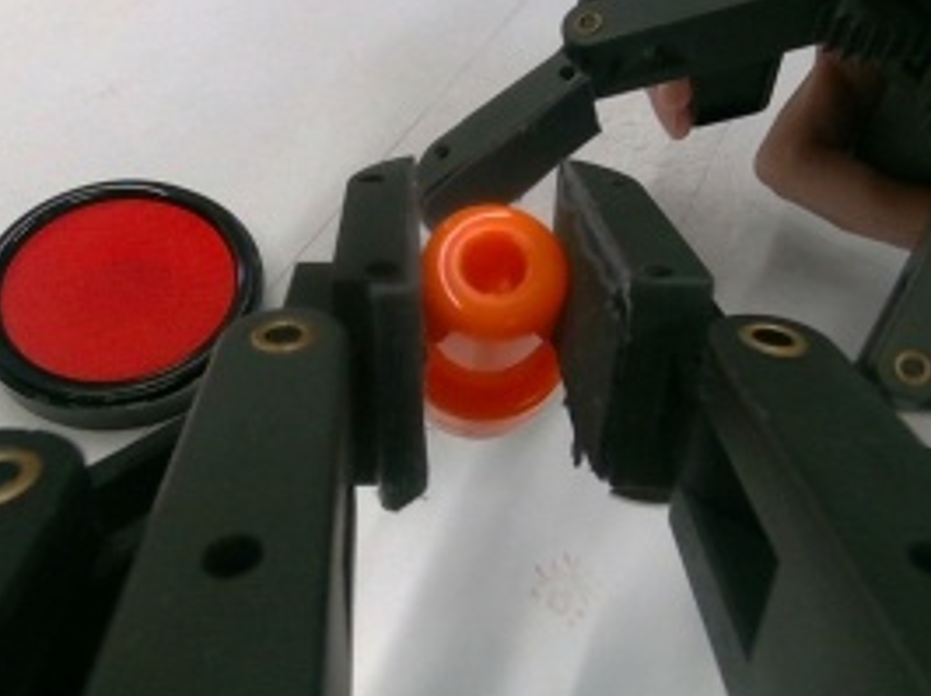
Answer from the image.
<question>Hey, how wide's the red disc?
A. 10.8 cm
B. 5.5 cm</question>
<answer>B. 5.5 cm</answer>
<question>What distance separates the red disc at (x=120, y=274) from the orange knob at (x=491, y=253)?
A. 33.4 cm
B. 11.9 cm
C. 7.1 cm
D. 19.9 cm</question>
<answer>B. 11.9 cm</answer>
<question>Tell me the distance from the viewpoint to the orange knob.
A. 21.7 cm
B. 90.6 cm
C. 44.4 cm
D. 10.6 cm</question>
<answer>D. 10.6 cm</answer>
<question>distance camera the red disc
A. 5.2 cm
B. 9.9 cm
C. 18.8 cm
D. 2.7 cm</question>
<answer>C. 18.8 cm</answer>
